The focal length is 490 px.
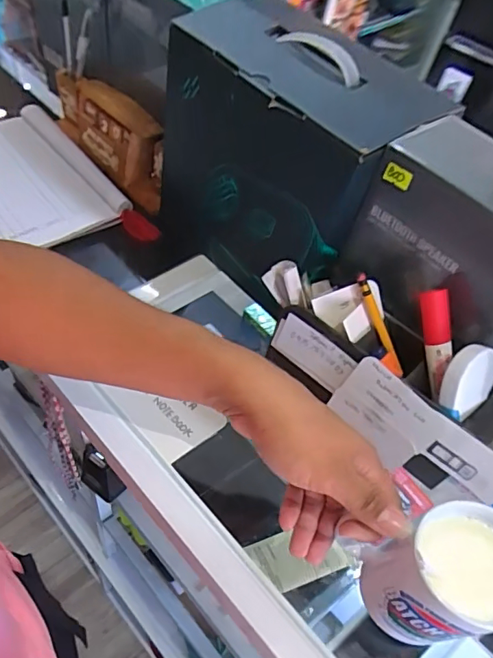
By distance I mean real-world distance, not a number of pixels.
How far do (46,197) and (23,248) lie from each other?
285 millimetres

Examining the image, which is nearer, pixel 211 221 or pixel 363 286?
pixel 363 286

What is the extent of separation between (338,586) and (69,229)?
0.56 metres

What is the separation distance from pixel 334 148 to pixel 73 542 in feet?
4.19

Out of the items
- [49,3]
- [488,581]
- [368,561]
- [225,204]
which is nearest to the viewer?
[488,581]

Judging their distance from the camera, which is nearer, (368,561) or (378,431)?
(368,561)

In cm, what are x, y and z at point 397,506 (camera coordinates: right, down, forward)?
(9.8, 12.4, 32.9)

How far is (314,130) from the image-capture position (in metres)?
0.44

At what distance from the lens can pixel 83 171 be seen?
0.65 m

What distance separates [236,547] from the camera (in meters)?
0.40

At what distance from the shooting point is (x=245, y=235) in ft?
1.81

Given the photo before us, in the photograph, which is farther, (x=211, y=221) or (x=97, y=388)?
(x=211, y=221)

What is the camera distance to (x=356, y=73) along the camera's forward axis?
1.586 feet

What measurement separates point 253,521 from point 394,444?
0.29 meters

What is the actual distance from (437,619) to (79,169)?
61.8 cm

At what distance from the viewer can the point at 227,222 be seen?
1.843 feet

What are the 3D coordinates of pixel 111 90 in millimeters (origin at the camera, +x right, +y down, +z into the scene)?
(-178, -282, 671)

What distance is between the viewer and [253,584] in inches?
14.80

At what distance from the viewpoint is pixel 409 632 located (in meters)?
0.34

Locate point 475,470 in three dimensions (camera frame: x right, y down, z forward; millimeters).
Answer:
(177, 119, 404)

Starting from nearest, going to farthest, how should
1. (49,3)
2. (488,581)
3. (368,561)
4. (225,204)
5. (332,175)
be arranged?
(488,581), (368,561), (332,175), (225,204), (49,3)

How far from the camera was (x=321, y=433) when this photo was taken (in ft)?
1.04

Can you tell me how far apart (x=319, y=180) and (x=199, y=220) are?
0.588 ft
